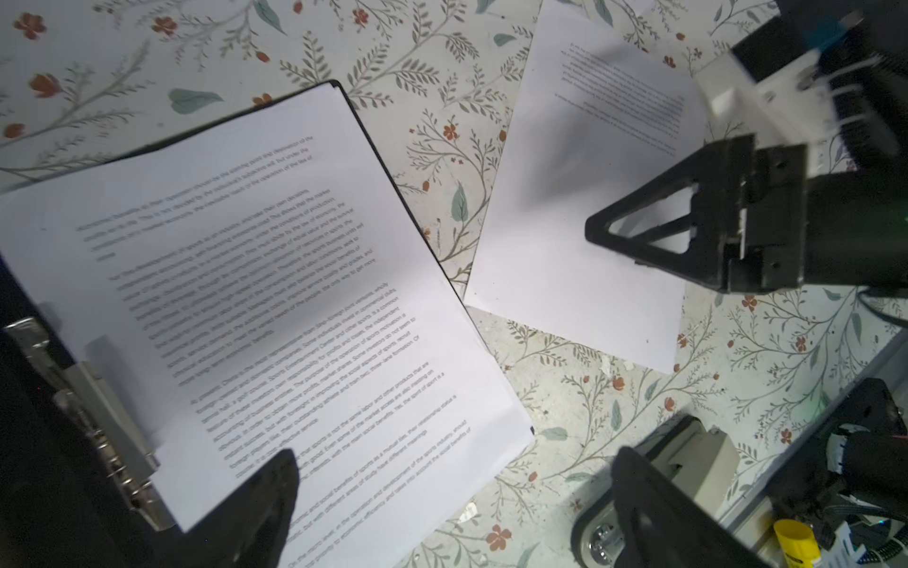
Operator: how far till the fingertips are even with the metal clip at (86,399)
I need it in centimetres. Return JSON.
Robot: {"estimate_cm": 6.8}
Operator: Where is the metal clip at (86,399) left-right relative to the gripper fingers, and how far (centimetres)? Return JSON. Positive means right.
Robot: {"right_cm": -19.7}
